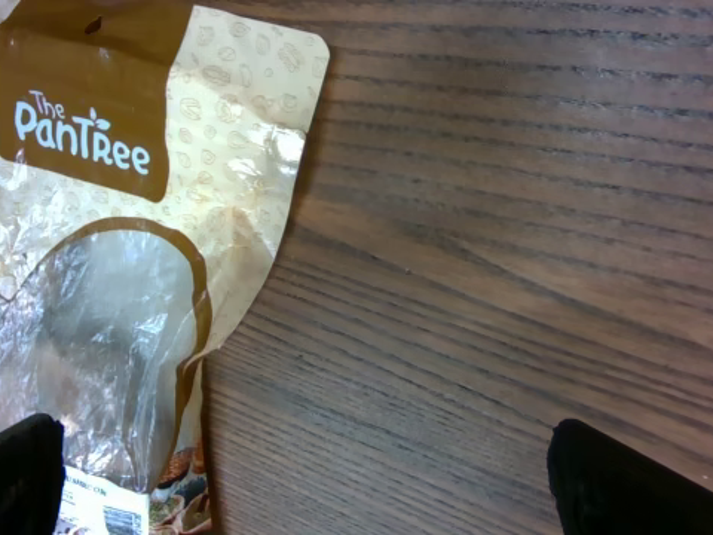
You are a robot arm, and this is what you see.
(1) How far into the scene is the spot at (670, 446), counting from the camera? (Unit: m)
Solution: 0.152 m.
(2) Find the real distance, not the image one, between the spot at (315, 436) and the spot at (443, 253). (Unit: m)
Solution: 0.085 m.
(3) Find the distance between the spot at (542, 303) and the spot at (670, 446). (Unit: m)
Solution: 0.057 m.
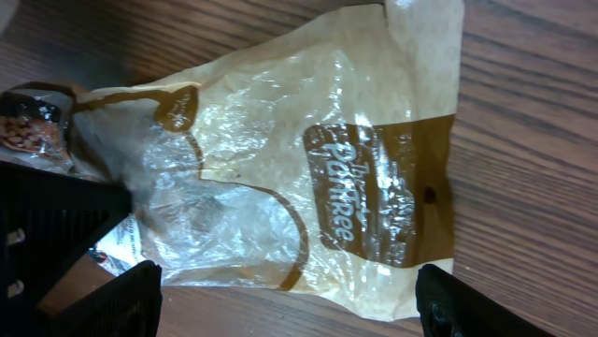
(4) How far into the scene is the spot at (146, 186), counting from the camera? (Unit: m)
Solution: 0.150 m.
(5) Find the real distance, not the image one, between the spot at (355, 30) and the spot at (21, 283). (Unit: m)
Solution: 0.161 m.
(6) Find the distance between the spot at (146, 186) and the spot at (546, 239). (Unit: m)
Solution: 0.189 m.
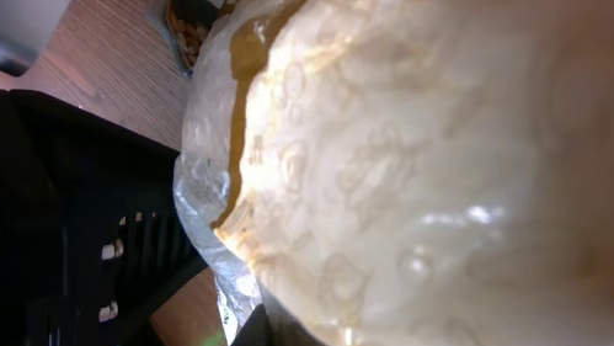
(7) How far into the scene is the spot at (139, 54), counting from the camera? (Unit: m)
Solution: 0.204 m.
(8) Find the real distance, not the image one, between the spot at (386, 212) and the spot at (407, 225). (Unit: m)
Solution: 0.004 m.
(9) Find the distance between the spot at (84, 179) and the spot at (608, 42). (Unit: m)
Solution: 0.109 m.
